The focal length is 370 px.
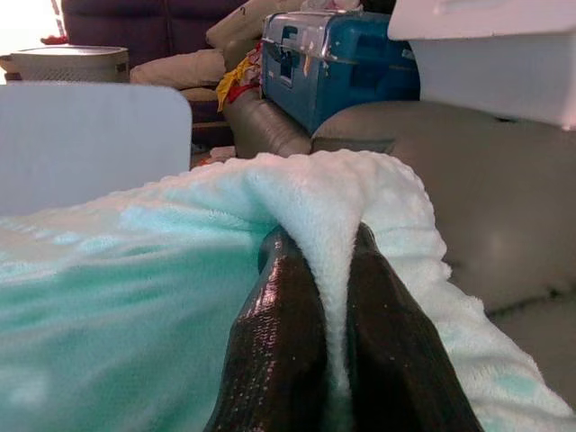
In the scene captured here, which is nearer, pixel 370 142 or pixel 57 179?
pixel 57 179

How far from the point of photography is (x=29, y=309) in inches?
4.04

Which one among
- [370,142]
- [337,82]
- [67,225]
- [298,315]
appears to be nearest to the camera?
[298,315]

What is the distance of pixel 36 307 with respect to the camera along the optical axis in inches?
4.05

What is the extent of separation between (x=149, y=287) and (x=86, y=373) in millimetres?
26

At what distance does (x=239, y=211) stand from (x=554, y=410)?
0.300ft

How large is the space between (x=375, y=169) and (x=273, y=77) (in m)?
1.060

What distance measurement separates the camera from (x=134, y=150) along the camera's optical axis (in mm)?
466

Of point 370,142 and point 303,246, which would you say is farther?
point 370,142

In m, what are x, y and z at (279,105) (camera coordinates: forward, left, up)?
(1.101, 0.032, 0.320)

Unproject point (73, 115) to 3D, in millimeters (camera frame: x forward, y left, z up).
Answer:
(439, 261, 116)

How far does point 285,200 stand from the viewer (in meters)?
0.083

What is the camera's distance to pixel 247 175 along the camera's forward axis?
0.345 feet

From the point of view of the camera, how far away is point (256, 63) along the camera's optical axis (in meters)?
1.394

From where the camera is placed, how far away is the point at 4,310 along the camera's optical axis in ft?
0.337

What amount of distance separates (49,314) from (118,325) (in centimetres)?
2.2

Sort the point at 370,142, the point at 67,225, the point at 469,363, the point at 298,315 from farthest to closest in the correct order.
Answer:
the point at 370,142
the point at 67,225
the point at 469,363
the point at 298,315

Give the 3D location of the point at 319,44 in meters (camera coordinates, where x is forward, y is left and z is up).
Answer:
(0.764, -0.062, 0.350)

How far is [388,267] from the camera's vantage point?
2.71 inches

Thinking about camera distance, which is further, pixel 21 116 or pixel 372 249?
pixel 21 116

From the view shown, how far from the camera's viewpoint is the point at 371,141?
553 mm

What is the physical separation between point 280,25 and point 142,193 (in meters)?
1.013
